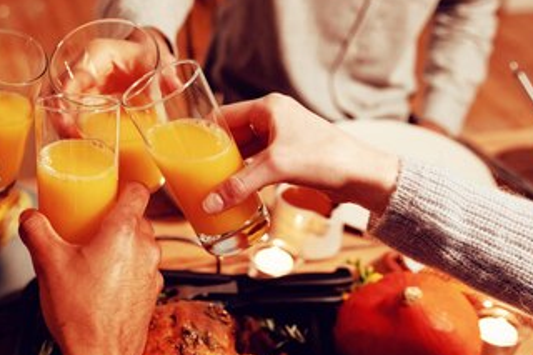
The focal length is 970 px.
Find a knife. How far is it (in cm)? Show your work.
Position in the image: (262, 287)
Edges: (165, 287), (350, 287)
Size in pixels = 350 - 165 = 185 px
Real size: about 17.7 cm
Distance = focal length * real size / size in pixels = 970 * 17.7 / 185 = 92.8 cm
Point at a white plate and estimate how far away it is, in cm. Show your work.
Position in the image: (412, 150)
Edges: (340, 127), (485, 164)
Size in pixels = sqrt((485 - 340)^2 + (164 - 127)^2) = 150 px
Real size: about 18.7 cm
Distance = focal length * real size / size in pixels = 970 * 18.7 / 150 = 120.9 cm
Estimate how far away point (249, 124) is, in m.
0.895
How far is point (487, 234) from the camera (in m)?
0.853
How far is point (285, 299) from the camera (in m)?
0.922
